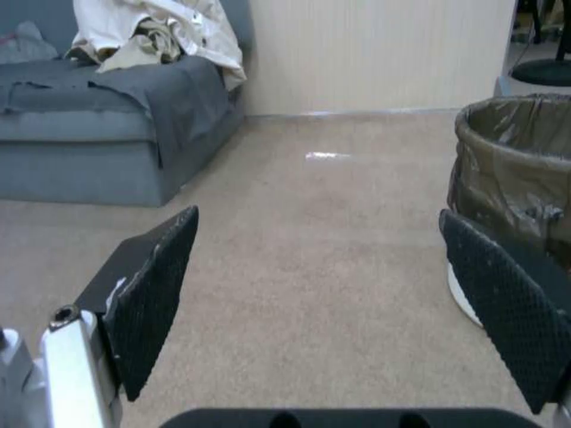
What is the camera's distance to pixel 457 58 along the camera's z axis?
4.065 feet

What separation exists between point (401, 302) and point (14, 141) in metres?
1.140

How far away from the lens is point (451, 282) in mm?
543

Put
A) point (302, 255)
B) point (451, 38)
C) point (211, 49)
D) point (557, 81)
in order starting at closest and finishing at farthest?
1. point (302, 255)
2. point (211, 49)
3. point (451, 38)
4. point (557, 81)

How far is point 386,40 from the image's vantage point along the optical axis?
1261mm

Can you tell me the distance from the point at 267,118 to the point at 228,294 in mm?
998

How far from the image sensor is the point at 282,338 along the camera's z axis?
0.471 m

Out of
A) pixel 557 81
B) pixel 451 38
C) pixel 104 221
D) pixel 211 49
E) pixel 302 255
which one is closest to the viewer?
pixel 302 255

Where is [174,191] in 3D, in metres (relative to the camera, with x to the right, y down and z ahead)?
(-0.345, -0.062, 0.913)

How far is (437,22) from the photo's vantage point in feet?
3.953

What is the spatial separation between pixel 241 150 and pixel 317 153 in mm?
300

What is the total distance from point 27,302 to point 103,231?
211 millimetres

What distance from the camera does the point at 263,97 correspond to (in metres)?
1.443

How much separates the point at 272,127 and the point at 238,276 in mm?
843

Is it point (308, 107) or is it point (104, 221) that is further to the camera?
point (308, 107)

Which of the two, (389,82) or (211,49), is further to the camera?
(389,82)

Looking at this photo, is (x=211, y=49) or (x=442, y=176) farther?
(x=211, y=49)

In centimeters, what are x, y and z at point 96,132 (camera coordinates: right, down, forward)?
(-52.4, -17.8, 80.2)

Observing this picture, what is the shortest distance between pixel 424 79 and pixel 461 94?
172 mm

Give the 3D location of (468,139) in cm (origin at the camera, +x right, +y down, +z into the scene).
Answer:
(27.6, -8.8, 43.2)

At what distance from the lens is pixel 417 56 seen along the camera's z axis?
1261 millimetres

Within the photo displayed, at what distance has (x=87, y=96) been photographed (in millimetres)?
784

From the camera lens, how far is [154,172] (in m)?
0.811
